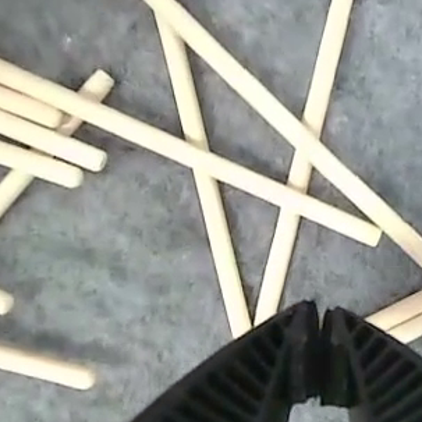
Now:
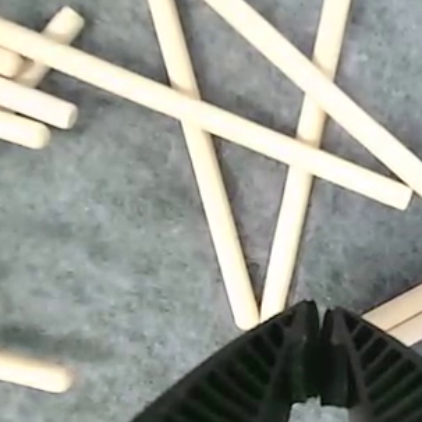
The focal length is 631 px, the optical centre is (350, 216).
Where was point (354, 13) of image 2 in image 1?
[338, 81]
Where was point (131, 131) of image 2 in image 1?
[150, 174]
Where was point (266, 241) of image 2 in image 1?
[260, 268]
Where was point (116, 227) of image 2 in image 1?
[134, 253]
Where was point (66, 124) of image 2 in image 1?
[97, 168]
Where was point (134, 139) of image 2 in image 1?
[152, 181]
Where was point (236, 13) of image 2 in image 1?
[240, 80]
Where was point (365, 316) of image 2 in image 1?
hidden
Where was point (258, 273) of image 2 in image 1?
[252, 294]
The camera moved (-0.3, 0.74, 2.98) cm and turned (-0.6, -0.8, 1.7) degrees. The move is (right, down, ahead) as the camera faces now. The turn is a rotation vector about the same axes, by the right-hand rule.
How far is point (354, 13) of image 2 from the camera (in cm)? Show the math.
Match in image 1: (338, 81)
Lens distortion: small
Corrected for the turn = (338, 81) rotated by (0.6, 0.8, -1.7) degrees = (343, 74)
Disparity in y = 74 - 13 = 61 px
Pixels from centre = 74 - 216 = -142 px
Depth = (focal length · move down - pixels from centre · move ahead) / disparity = (631 · 0.74 - (-142) · 2.98) / 61 = (466.94 - (-423.16)) / 61 = 890.1 / 61 = 14.6 cm
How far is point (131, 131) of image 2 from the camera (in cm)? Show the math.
Match in image 1: (150, 174)
Lens distortion: small
Corrected for the turn = (150, 174) rotated by (0.6, 0.8, -1.7) degrees = (158, 173)
Disparity in y = 173 - 131 = 42 px
Pixels from centre = 173 - 216 = -43 px
Depth = (focal length · move down - pixels from centre · move ahead) / disparity = (631 · 0.74 - (-43) · 2.98) / 42 = (466.94 - (-128.14)) / 42 = 595.08 / 42 = 14.2 cm
